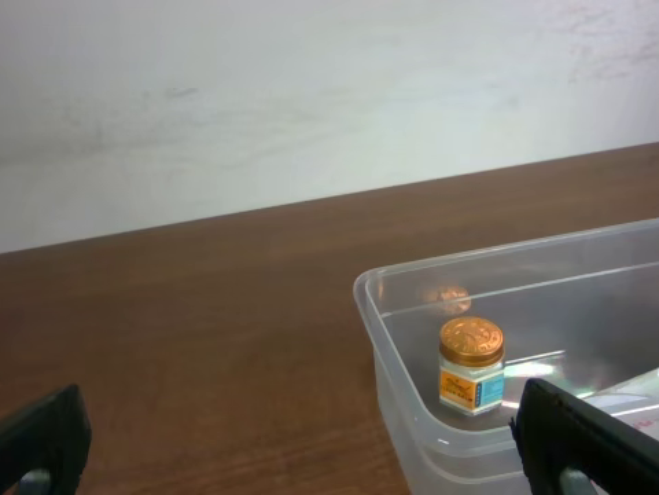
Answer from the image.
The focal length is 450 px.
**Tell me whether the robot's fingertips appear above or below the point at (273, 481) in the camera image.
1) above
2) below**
1

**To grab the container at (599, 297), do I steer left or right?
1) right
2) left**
1

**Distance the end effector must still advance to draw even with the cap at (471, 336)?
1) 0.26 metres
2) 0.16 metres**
2

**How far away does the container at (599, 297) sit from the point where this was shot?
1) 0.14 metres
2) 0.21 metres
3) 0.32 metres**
3

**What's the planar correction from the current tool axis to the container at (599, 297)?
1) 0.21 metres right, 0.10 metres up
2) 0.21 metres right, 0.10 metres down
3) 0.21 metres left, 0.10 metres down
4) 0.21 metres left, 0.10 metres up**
2

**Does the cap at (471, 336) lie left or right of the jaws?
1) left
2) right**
2

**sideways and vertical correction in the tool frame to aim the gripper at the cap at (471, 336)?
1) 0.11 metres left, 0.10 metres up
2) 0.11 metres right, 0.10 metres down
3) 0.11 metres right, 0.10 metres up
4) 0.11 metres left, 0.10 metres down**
2

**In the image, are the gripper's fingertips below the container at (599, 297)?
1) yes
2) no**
1

